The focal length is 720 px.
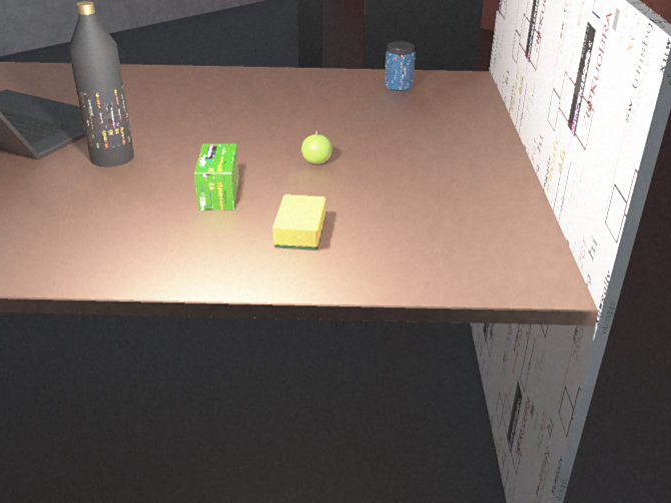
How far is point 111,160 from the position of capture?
1.452 metres

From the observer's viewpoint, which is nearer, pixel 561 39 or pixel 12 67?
pixel 561 39

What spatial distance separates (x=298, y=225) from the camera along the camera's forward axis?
1.191 metres

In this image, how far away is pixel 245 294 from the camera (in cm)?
109.5

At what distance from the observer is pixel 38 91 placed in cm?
181.4

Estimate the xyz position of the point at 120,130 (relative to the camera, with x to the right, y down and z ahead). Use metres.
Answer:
(-0.427, -0.241, 1.433)

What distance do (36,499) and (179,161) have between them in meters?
0.856

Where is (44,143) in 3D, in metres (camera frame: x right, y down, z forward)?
(-0.614, -0.228, 1.524)

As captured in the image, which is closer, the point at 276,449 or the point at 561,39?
the point at 561,39

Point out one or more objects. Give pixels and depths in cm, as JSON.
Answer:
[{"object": "sponge", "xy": [300, 223], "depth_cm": 119.7}, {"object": "box", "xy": [217, 177], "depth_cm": 127.7}, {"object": "jar", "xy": [399, 66], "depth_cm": 179.5}, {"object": "bottle", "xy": [100, 90], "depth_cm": 137.3}]

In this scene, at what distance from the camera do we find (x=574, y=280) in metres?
1.131

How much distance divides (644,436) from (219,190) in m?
1.271

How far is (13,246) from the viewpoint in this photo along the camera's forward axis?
1.208m

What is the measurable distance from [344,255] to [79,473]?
38.28 inches

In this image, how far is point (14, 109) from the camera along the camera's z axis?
1.681 meters

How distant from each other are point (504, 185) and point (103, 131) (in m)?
0.794

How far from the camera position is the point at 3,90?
1784mm
